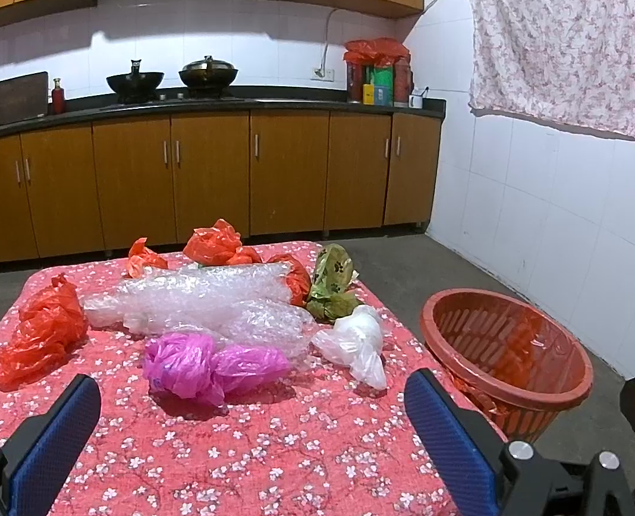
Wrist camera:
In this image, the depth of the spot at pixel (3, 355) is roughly 0.3 m.
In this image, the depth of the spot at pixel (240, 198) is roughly 1.8 m.
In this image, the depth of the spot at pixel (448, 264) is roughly 1.9 m.
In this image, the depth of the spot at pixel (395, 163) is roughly 2.0 m.
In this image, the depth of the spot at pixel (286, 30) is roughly 2.0 m.
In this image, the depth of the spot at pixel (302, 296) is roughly 0.4 m.
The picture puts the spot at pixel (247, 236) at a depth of 1.9 m.
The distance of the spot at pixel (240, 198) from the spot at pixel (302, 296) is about 1.4 m.
